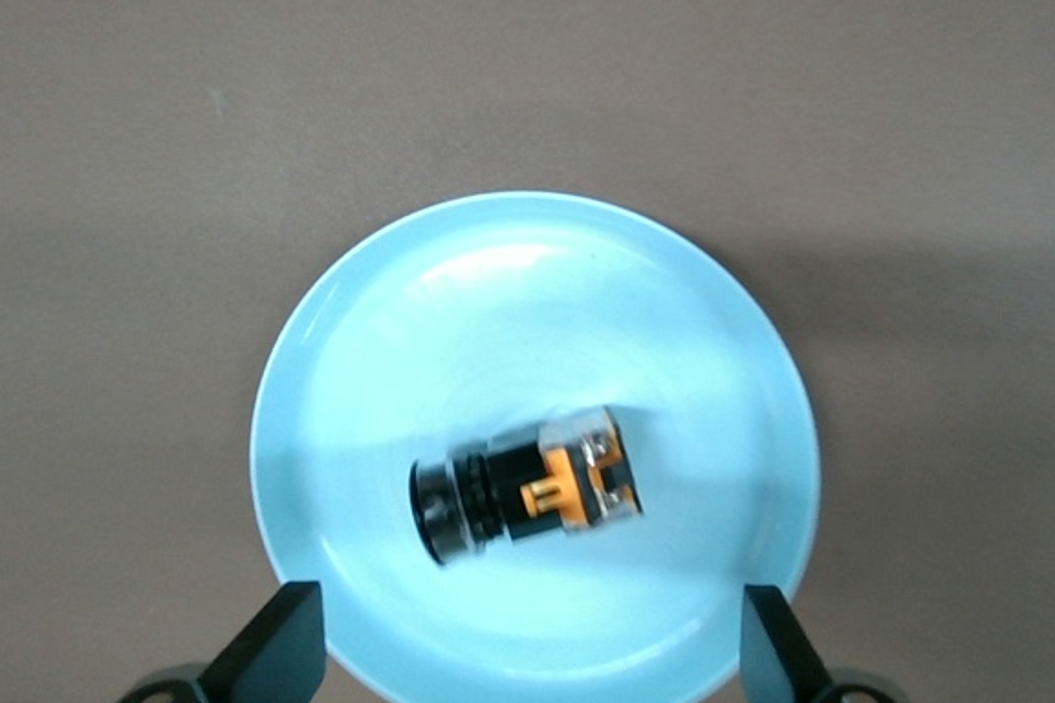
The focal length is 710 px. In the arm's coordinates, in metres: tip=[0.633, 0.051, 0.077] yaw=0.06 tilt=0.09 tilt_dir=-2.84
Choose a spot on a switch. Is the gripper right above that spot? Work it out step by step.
Switch: pixel (530, 491)
Where the gripper would land: (568, 507)
Gap right in the picture: about -0.007 m
Gap up in the picture: about 0.017 m
Picture right, in the arm's axes = (cos(yaw), sin(yaw)) = (cos(0.06), sin(0.06)) = (0.998, 0.060)
Picture up, in the arm's axes = (-sin(yaw), cos(yaw)) = (-0.060, 0.998)
Move = gap right * picture right + gap up * picture up = -0.007 * (0.998, 0.060) + 0.017 * (-0.060, 0.998) = (-0.008, 0.017) m
New position = tip + move = (0.633, 0.051) + (-0.008, 0.017) = (0.625, 0.068) m
Distance to move = sqrt((-0.008)^2 + 0.017^2) = 0.019 m
Lined up (within 0.02 m)? 0.019 < 0.02, so yes
